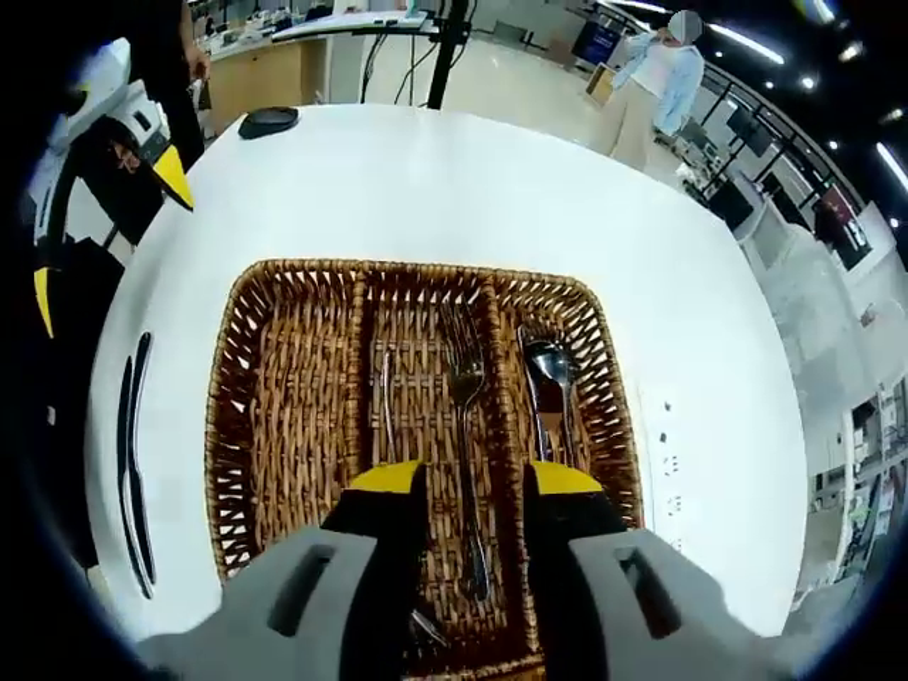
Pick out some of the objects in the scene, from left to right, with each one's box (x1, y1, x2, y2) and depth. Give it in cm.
brown wicker basket: [206, 261, 641, 678], 16.5 cm
black computer mouse: [238, 106, 298, 139], 27.5 cm
silver fork: [440, 302, 489, 602], 20.6 cm
silver spoon: [526, 339, 579, 467], 21.7 cm

